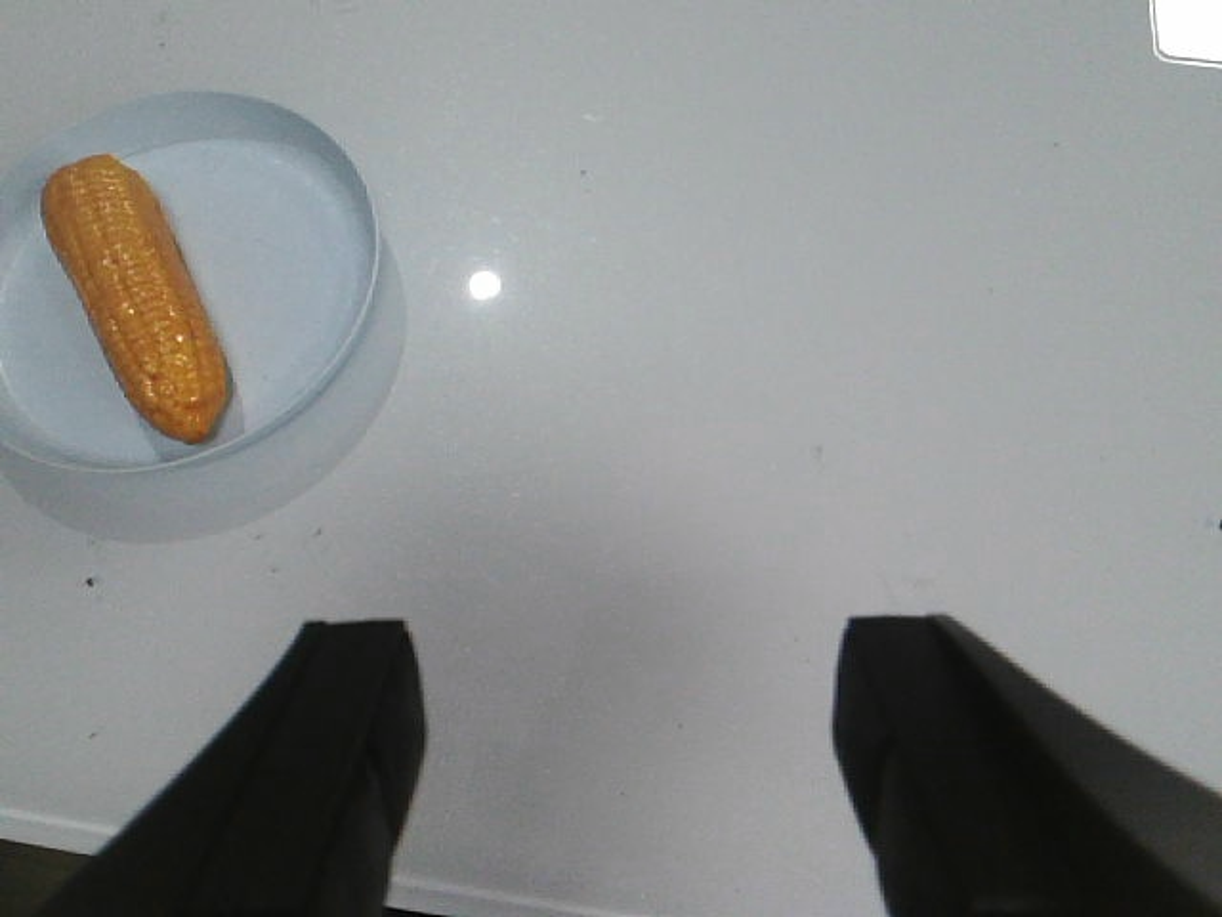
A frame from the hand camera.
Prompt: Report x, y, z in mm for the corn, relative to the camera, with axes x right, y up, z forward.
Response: (-196, 82, 374)

